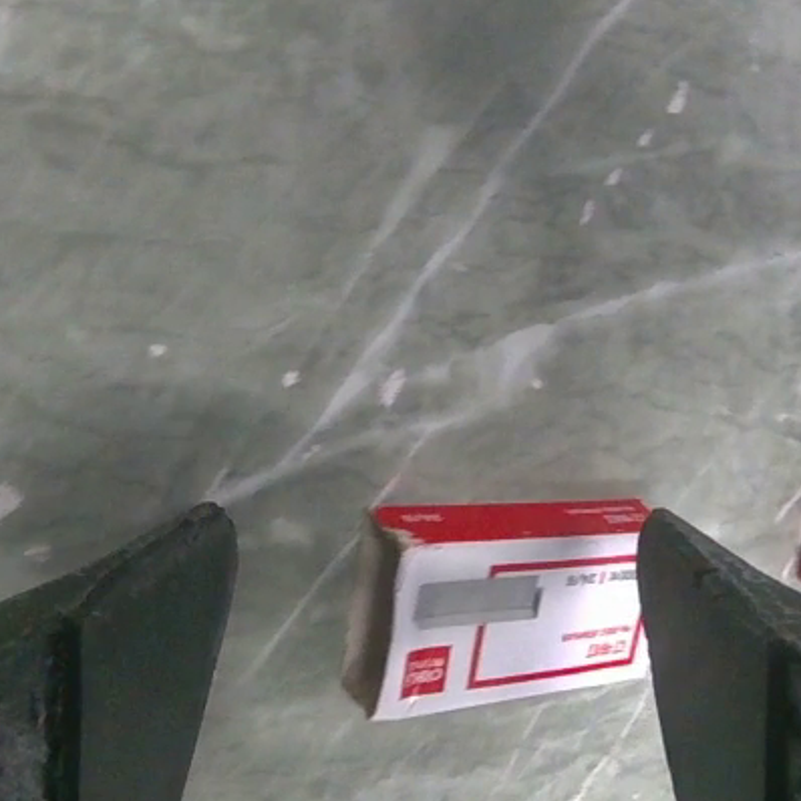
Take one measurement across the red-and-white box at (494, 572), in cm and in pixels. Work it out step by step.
True size ≈ 4.0 cm
Opposite edges: (492, 503), (498, 700)
Apparent size = √((498 − 492)² + (700 − 503)²) = 197 px
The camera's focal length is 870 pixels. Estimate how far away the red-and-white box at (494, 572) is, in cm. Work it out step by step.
Depth = focal length × true size / apparent size = 870 × 4.0 / 197 = 17.7 cm
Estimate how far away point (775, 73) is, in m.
0.186
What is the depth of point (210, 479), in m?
0.149
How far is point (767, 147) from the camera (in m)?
0.191
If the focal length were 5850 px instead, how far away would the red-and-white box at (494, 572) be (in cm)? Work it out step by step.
Depth = focal length × true size / apparent size = 5850 × 4.0 / 197 = 118.8 cm
